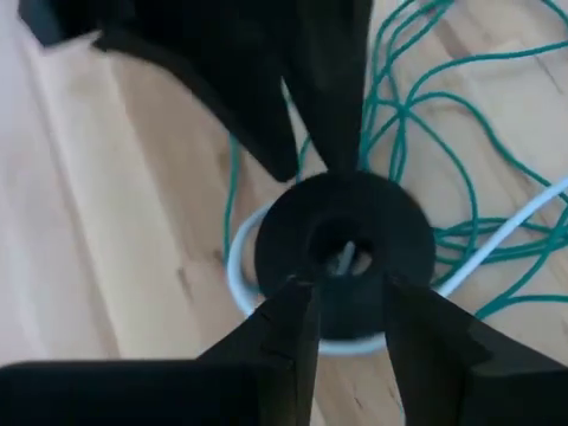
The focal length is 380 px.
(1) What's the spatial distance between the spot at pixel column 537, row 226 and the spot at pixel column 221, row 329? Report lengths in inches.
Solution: 6.1
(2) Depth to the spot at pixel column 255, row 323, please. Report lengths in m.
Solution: 0.070
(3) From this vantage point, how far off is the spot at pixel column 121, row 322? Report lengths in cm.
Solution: 20.9
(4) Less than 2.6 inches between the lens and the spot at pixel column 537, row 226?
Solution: No.
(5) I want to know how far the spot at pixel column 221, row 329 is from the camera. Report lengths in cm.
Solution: 19.2
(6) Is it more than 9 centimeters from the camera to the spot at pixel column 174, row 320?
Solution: Yes.
